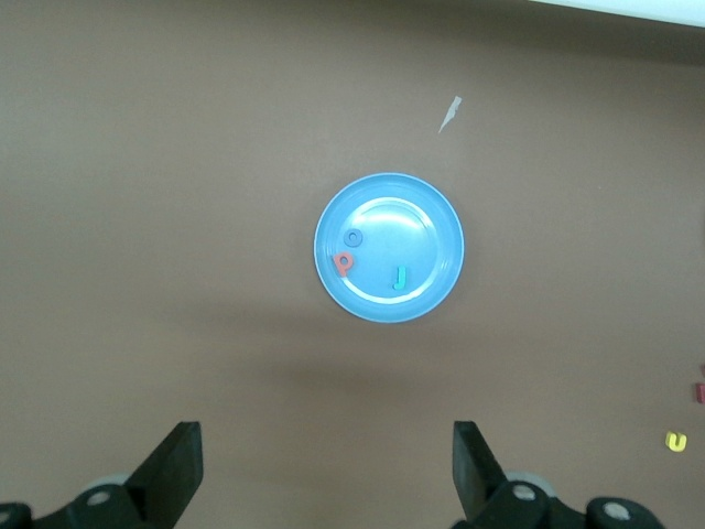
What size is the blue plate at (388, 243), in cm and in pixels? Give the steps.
Actual size ~ 19.7 cm
Edge pixels: (388, 173), (388, 322)
Size in pixels = 322 - 173 = 149 px
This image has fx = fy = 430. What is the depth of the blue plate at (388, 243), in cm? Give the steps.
Distance from the camera = focal length * actual size / size in pixels = 430 * 19.7 / 149 = 56.9 cm
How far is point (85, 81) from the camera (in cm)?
56.5
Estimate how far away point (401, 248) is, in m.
0.58
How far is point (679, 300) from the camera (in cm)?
58.9
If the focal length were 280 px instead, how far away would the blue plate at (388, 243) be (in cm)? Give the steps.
Distance from the camera = focal length * actual size / size in pixels = 280 * 19.7 / 149 = 37.0 cm
